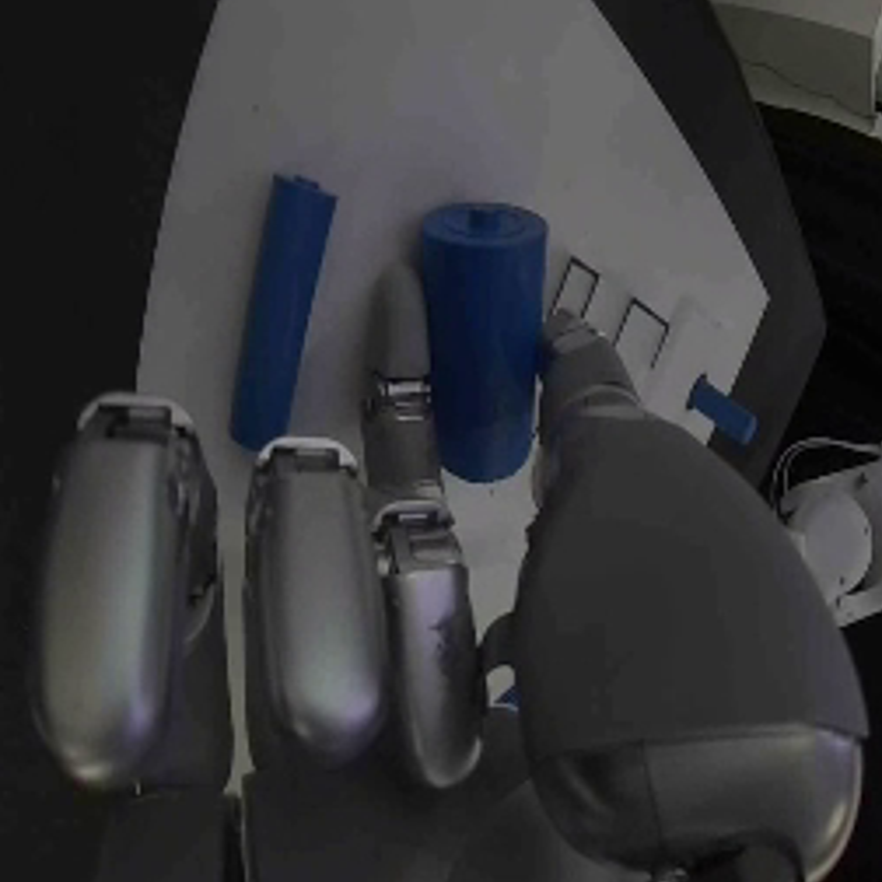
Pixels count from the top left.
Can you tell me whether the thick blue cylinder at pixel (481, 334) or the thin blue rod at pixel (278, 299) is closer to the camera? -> the thin blue rod
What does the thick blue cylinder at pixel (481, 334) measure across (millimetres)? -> about 29 millimetres
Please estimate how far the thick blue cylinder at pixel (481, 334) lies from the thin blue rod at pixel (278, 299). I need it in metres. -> about 0.049 metres
